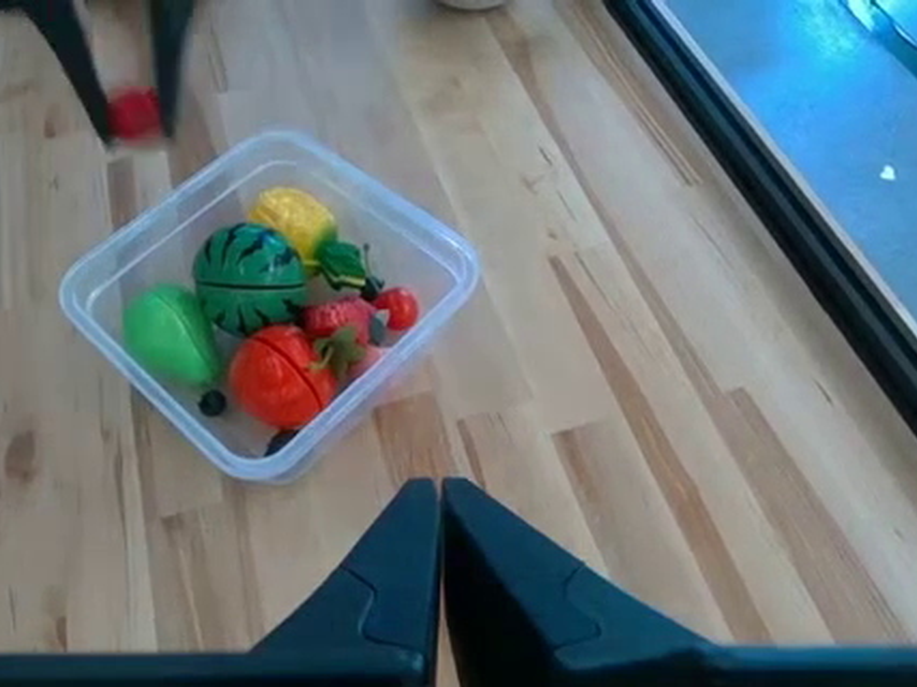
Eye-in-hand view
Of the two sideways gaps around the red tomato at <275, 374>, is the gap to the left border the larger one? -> no
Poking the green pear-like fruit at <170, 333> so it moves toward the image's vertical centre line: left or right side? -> left
